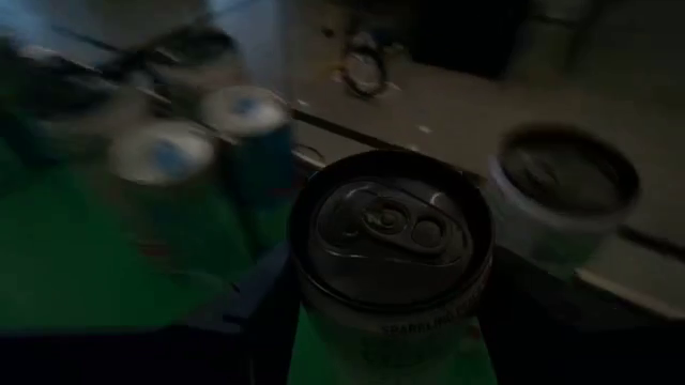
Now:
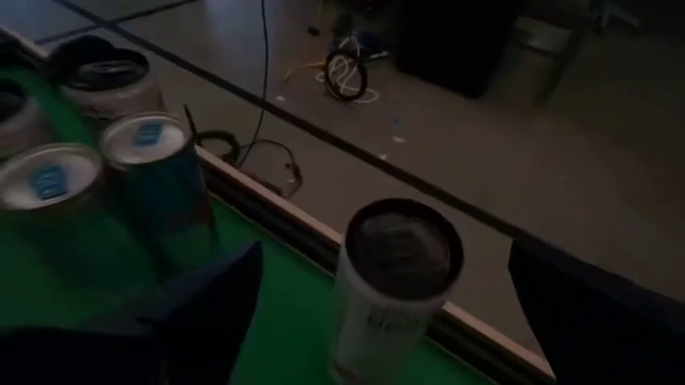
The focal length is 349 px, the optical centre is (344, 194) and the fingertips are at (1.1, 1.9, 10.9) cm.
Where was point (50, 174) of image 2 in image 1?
[168, 151]
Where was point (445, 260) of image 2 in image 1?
[612, 186]
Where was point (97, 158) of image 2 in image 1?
[206, 133]
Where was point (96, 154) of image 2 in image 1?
[203, 130]
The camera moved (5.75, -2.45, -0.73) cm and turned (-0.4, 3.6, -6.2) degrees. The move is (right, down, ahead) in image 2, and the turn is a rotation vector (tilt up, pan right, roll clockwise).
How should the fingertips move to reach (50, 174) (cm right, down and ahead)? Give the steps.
In image 1: (168, 151)
Lens distortion: small
Corrected for the turn = (168, 151) rotated by (0.4, -3.6, 6.2) degrees = (145, 126)
Disparity in x = 145 - 50 = 95 px
Pixels from centre = 145 - 344 = -199 px
Depth = (focal length × move right - pixels from centre × move ahead) / disparity = (349 × 5.75 - (-199) × (-0.73)) / 95 = (2006.75 - 145.27) / 95 = 1861.48 / 95 = 19.6 cm
Right of the camera ≈ -16.8 cm
Down from the camera ≈ -1.1 cm
From the fingertips = (right, down, depth) - fingertips = (-16.8, -1.1, 19.6) - (1.1, 1.9, 10.9) = (-17.9, -3.0, 8.7) cm
Between the fingers? no
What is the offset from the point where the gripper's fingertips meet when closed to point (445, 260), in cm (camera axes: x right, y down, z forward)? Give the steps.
In image 1: (612, 186)
Lens distortion: small
Corrected for the turn = (612, 186) rotated by (0.4, -3.6, 6.2) degrees = (578, 211)
Disparity in x = 578 - 445 = 133 px
Pixels from centre = 578 - 344 = 234 px
Depth = (focal length × move right - pixels from centre × move ahead) / disparity = (349 × 5.75 - 234 × (-0.73)) / 133 = (2006.75 - (-170.82)) / 133 = 2177.57 / 133 = 16.4 cm
Right of the camera = (x - centre x) × depth / focal length = (445 - 344) × 16.4 / 349 = 4.7 cm
Down from the camera = (y - centre y) × depth / focal length = (260 - 194) × 16.4 / 349 = 3.1 cm
From the fingertips = (right, down, depth) - fingertips = (4.7, 3.1, 16.4) - (1.1, 1.9, 10.9) = (3.6, 1.2, 5.5) cm
Between the fingers? no
